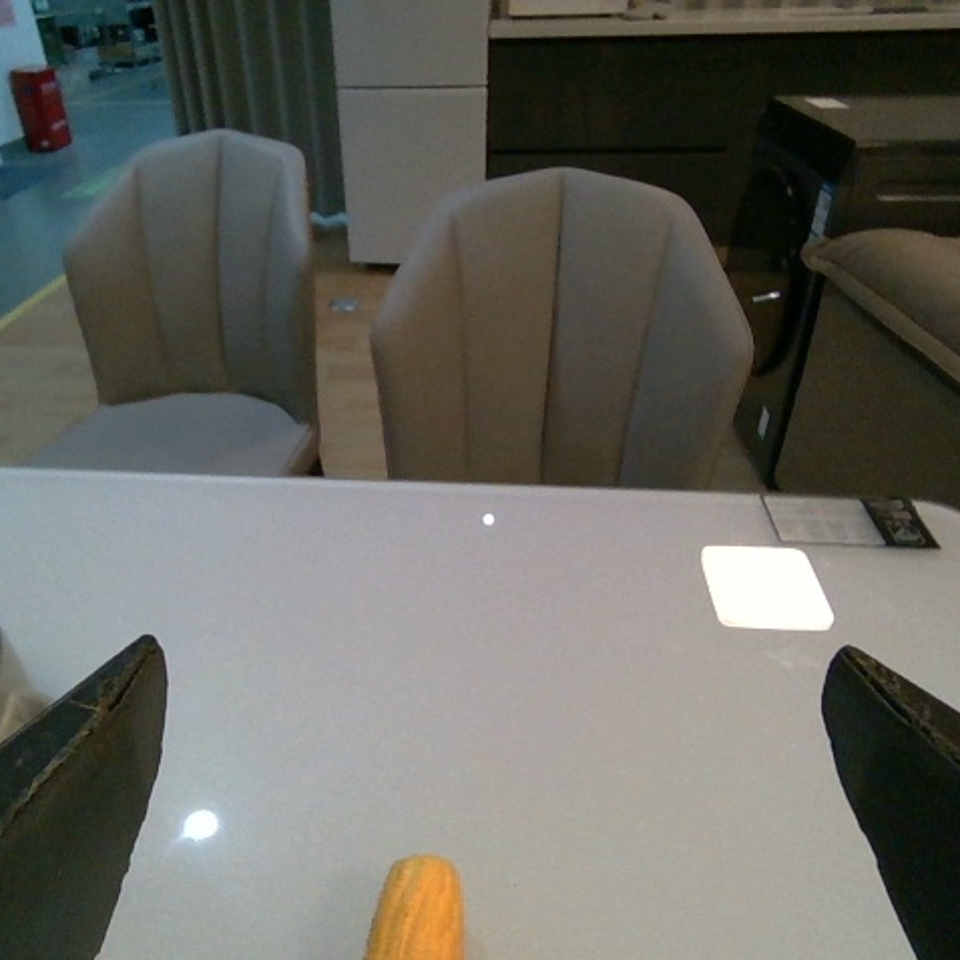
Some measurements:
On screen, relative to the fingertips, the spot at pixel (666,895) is lower.
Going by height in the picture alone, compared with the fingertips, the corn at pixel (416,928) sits lower.
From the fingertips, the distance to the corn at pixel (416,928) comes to 31.1 cm.
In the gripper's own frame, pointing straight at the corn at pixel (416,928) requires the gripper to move down.
